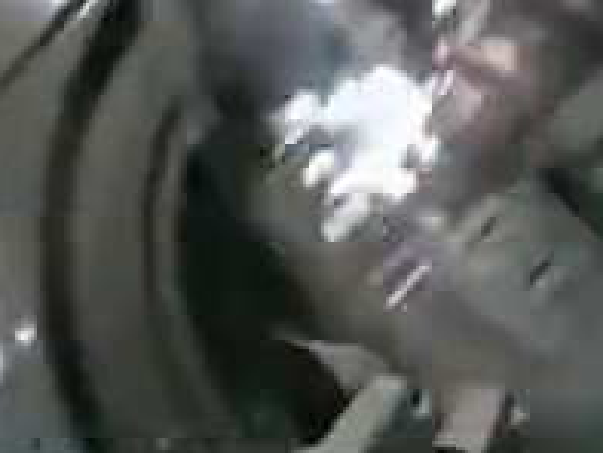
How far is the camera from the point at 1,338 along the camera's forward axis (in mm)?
594

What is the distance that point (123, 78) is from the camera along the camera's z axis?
648 millimetres

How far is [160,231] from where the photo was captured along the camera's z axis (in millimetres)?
627

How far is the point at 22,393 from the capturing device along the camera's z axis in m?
0.591

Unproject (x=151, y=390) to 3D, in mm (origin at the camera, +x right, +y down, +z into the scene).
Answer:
(-90, 97, 605)

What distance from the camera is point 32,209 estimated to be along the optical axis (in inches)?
24.20

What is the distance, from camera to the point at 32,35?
0.644 metres

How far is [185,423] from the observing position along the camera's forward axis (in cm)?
60.6

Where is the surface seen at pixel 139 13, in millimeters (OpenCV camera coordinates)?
(-107, -140, 658)

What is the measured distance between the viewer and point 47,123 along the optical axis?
630 mm

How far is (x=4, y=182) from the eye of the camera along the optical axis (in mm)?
616
